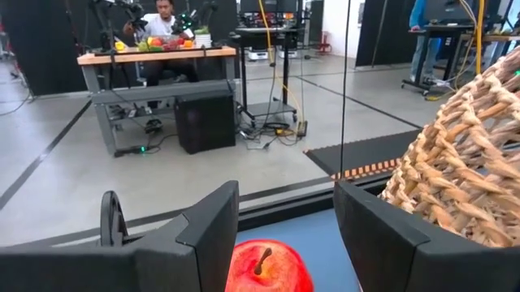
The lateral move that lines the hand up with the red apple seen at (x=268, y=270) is 0.6 cm to the left.
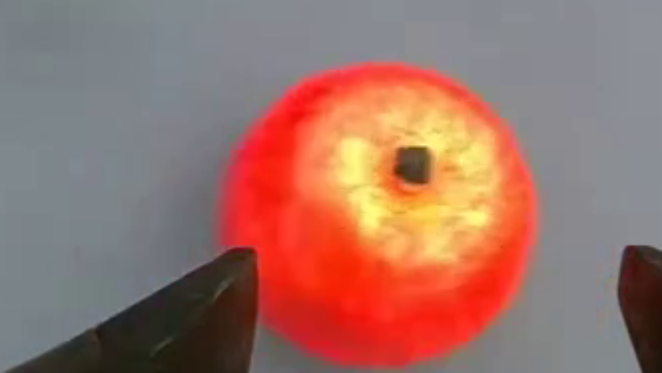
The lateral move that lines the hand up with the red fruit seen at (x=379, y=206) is 1.0 cm to the left.
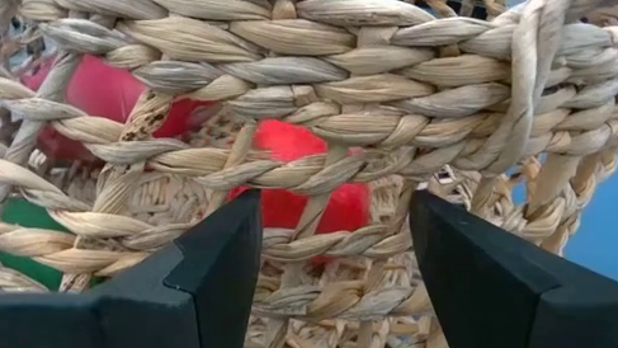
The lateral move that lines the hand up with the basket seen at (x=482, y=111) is 3.7 cm to the right.
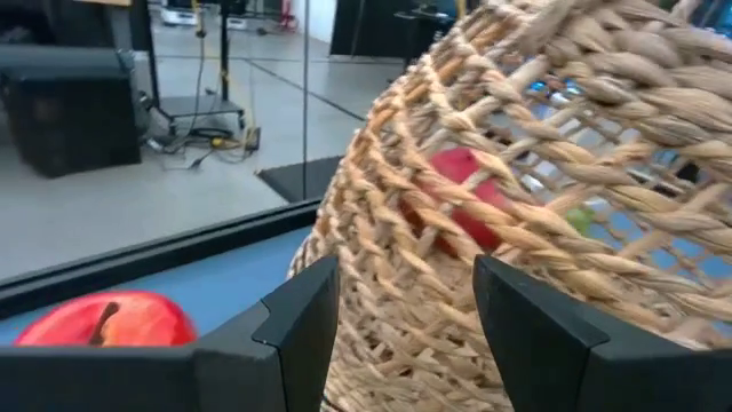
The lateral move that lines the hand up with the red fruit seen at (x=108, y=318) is 12.0 cm to the left.
